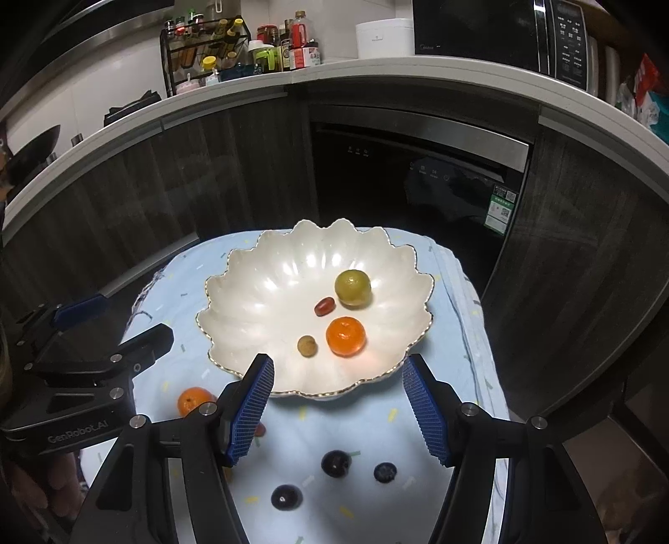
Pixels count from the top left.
please estimate depth for the point at (462, 173)
(Unit: cm) Answer in JSON.
=> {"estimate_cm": 39.1}
I want to know how far the point at (511, 213) is from the camera. (Unit: cm) Answer in JSON.
=> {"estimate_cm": 35.1}
The point at (443, 347) — depth, in cm? Answer in JSON.
=> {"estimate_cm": 29.3}
From this vantage point, how far off is the point at (220, 240), in cm? Answer in JSON.
=> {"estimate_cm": 50.6}
Tell me the distance between the point at (511, 213) and the point at (220, 240). (Unit: cm) Answer in JSON.
=> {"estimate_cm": 57.0}
